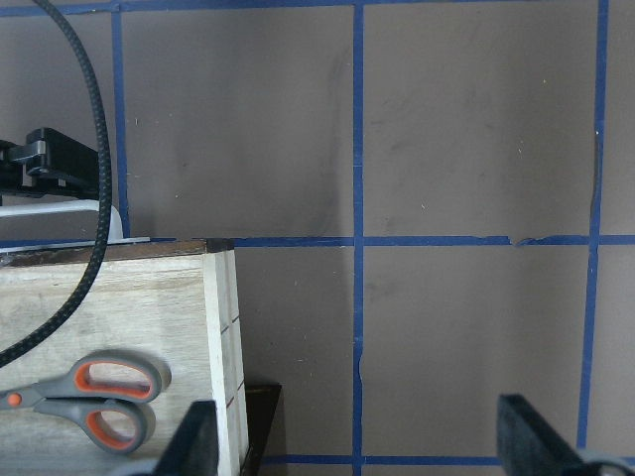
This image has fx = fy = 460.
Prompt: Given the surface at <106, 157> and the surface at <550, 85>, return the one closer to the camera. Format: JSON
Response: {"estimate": "surface at <106, 157>"}

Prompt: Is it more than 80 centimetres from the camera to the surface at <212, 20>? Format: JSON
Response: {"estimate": false}

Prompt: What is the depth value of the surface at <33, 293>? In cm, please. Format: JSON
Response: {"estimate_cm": 37.5}

